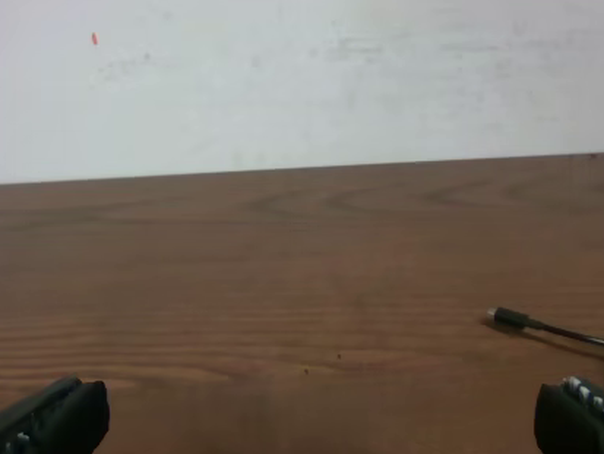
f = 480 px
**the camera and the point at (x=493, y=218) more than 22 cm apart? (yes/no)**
yes

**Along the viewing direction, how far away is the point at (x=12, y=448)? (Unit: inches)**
~2.9 in

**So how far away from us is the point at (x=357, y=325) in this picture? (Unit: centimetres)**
~35.2 cm

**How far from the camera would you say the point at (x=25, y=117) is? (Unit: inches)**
~23.0 in

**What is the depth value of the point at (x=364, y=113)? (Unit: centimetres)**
~58.3 cm

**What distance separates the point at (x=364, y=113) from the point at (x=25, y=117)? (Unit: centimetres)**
~40.8 cm

